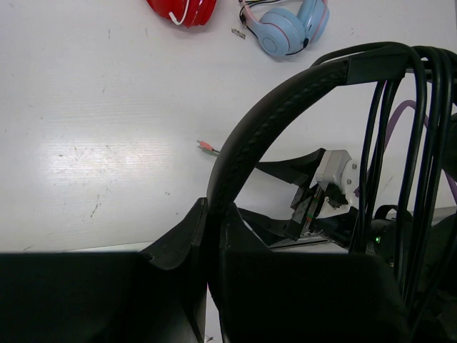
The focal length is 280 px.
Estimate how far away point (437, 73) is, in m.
0.105
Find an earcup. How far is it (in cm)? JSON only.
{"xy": [281, 21], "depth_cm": 48.8}
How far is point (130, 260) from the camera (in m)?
0.037
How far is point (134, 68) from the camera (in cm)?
50.0
